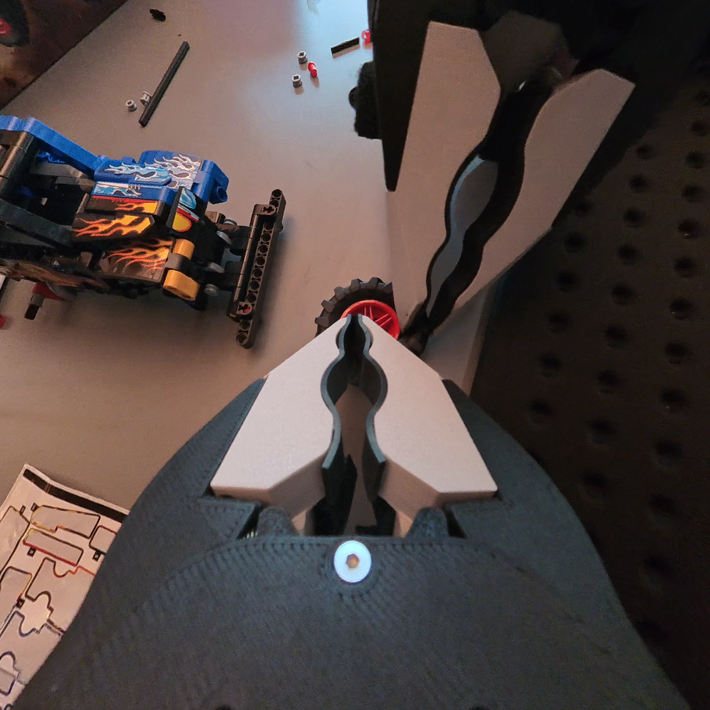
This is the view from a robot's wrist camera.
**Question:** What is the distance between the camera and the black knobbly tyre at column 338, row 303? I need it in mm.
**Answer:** 157

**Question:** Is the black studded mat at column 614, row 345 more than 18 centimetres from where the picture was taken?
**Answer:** no

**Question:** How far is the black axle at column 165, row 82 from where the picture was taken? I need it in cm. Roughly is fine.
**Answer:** 25

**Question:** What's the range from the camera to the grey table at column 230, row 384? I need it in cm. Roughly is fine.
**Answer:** 17

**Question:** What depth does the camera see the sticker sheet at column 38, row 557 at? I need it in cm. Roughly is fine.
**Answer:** 15

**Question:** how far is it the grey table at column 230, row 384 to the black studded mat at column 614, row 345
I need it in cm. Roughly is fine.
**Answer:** 19

